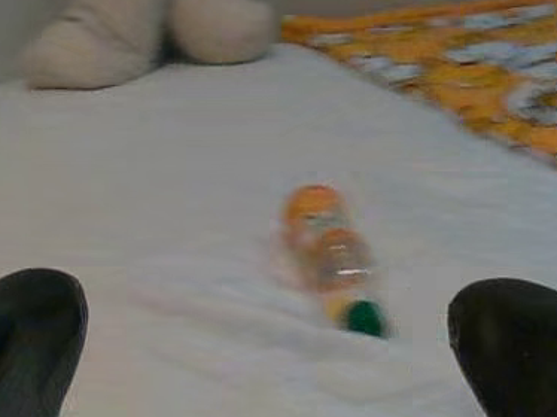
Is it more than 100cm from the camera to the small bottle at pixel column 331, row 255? no
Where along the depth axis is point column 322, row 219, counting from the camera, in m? Close to 0.527m.
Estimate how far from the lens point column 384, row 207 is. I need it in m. Approximately 0.625m.
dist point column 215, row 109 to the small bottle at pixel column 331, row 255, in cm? 48.1cm
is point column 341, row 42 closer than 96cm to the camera no
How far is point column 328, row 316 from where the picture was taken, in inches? I'd say 18.1in.
